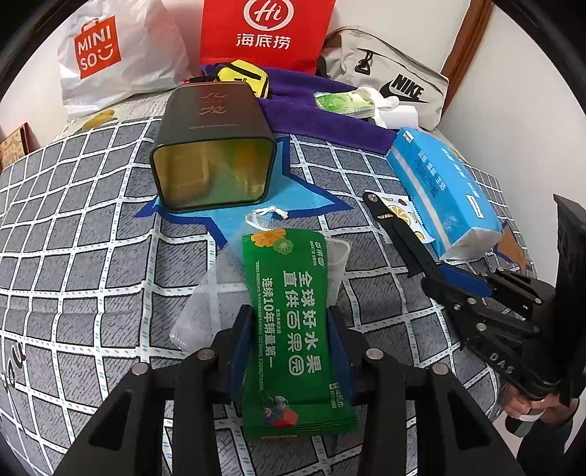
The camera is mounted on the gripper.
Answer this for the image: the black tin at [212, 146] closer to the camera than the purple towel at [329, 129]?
yes
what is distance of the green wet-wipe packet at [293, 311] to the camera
0.114 metres
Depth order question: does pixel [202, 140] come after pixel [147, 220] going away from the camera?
no
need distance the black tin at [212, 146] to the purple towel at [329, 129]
0.167 metres
